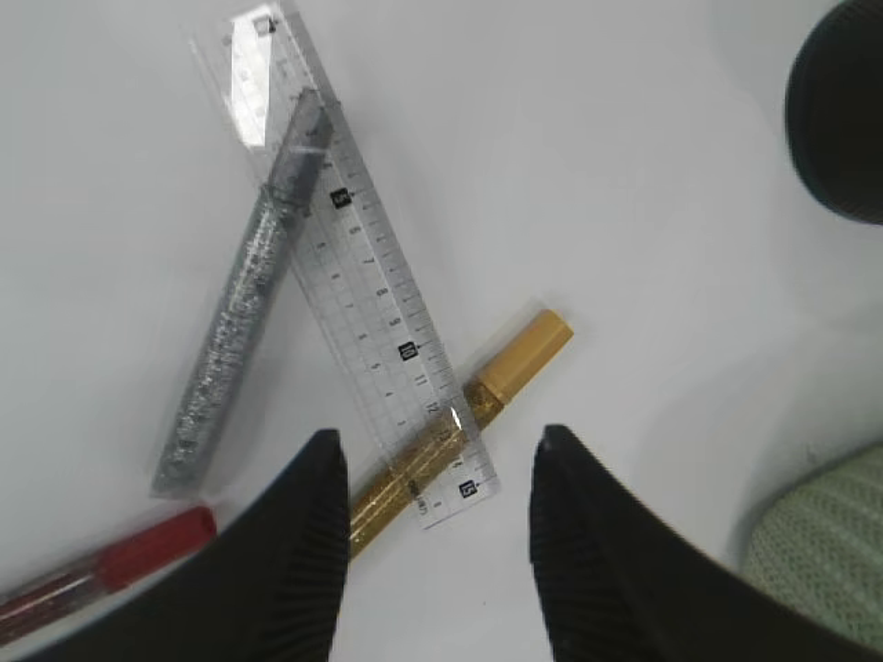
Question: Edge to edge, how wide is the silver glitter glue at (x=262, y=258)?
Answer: roughly 1.4cm

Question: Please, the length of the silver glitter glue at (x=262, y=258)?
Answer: 12.7cm or so.

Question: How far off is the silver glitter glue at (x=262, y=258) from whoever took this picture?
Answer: Approximately 19.9cm.

